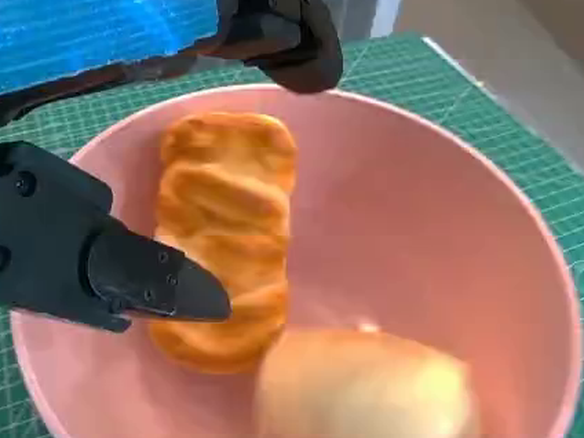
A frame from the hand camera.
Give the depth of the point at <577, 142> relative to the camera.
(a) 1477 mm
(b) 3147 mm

a

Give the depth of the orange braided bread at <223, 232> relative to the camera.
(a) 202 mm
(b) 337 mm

a

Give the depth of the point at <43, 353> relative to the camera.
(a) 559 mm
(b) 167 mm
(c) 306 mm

b

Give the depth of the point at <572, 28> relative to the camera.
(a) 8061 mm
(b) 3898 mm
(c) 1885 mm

c

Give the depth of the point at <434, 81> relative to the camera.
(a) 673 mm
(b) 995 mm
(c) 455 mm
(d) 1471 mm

c

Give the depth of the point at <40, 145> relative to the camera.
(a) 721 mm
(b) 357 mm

b

